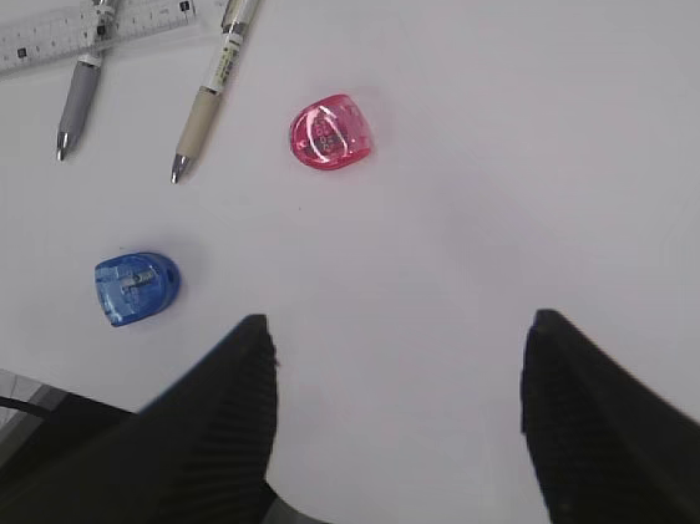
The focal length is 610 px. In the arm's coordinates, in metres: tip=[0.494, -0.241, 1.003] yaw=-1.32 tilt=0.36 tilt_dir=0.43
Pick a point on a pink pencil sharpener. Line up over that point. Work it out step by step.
Pink pencil sharpener: pixel (330, 132)
Going straight down, the gripper lands at: (414, 220)
Gap right in the picture: about -0.044 m
Gap up in the picture: about 0.049 m
Picture right, in the arm's axes = (cos(yaw), sin(yaw)) = (cos(-1.32), sin(-1.32)) = (0.248, -0.969)
Picture up, in the arm's axes = (-sin(yaw), cos(yaw)) = (0.969, 0.248)
Move = gap right * picture right + gap up * picture up = -0.044 * (0.248, -0.969) + 0.049 * (0.969, 0.248) = (0.037, 0.055) m
New position = tip + move = (0.494, -0.241) + (0.037, 0.055) = (0.531, -0.186) m
Distance to move = sqrt(0.037^2 + 0.055^2) = 0.066 m
Already lined up (within 0.02 m)? 0.066 >= 0.02, so no
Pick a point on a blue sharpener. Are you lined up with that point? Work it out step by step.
Blue sharpener: pixel (137, 284)
Going straight down, the gripper lands at: (414, 220)
Gap right in the picture: about -0.148 m
Gap up in the picture: about -0.032 m
Picture right, in the arm's axes = (cos(yaw), sin(yaw)) = (cos(-1.32), sin(-1.32)) = (0.248, -0.969)
Picture up, in the arm's axes = (-sin(yaw), cos(yaw)) = (0.969, 0.248)
Move = gap right * picture right + gap up * picture up = -0.148 * (0.248, -0.969) + (-0.032) * (0.969, 0.248) = (-0.068, 0.135) m
New position = tip + move = (0.494, -0.241) + (-0.068, 0.135) = (0.426, -0.106) m
Distance to move = sqrt((-0.068)^2 + 0.135^2) = 0.151 m
Lined up (within 0.02 m)? 0.151 >= 0.02, so no
